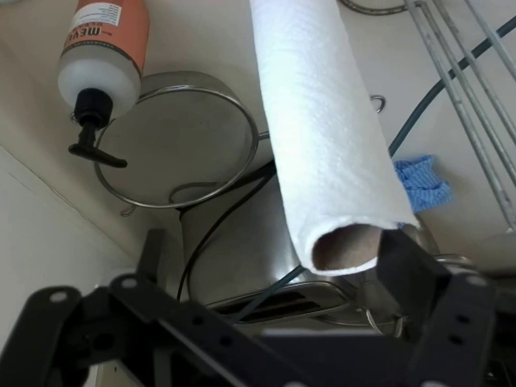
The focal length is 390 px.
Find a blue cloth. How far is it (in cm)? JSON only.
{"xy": [423, 183], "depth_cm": 53.1}
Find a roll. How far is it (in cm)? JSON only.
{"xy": [330, 134], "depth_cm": 17.9}
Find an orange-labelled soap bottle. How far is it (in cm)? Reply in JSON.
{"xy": [105, 48], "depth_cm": 28.9}
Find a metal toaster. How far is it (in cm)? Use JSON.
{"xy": [239, 235], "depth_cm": 52.7}
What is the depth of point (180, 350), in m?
0.088
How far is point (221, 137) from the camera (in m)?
0.488
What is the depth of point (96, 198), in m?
0.508
